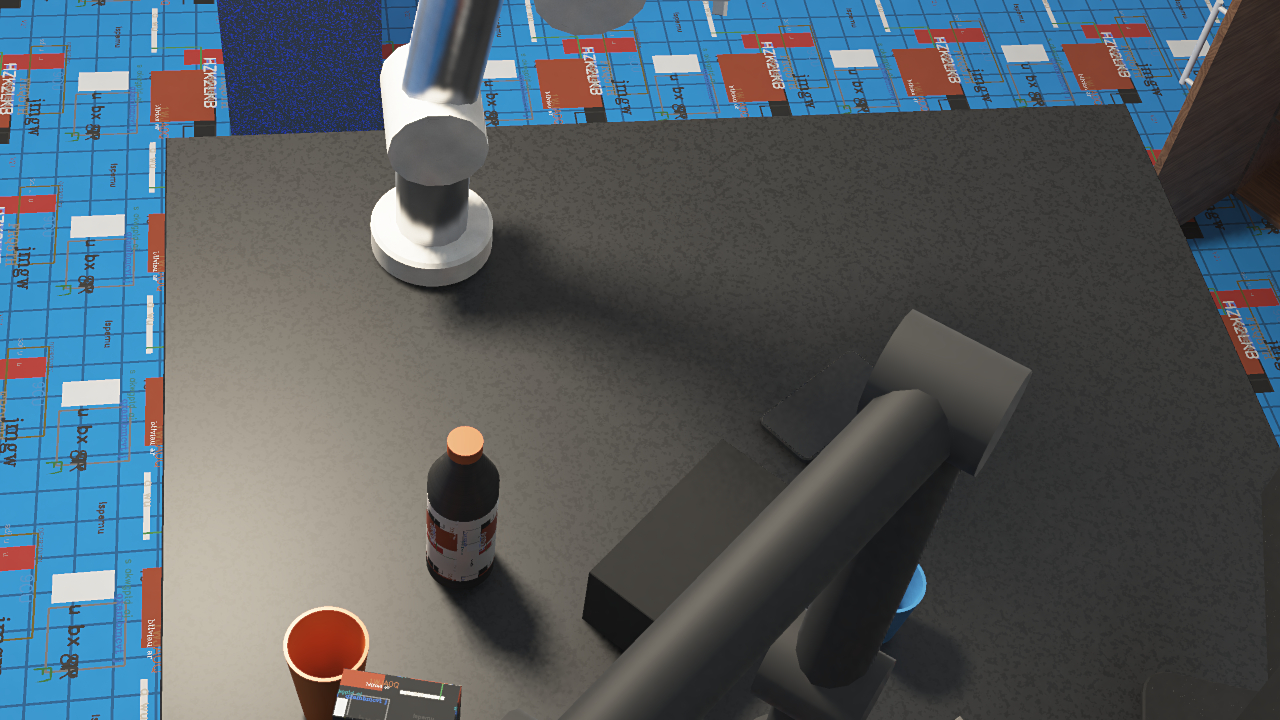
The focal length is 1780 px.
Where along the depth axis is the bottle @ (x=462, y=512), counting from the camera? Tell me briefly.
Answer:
It's roughly 150 cm from the lens.
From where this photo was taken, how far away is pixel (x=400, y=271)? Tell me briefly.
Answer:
It's roughly 181 cm from the lens.
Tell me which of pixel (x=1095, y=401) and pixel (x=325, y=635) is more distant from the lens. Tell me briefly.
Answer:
I'd go with pixel (x=1095, y=401).
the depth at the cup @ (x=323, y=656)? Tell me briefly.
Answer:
Approximately 150 cm.
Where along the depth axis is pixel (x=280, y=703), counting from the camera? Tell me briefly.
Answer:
Estimated at 152 cm.
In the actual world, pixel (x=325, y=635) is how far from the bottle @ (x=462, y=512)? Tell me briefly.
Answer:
About 15 cm apart.
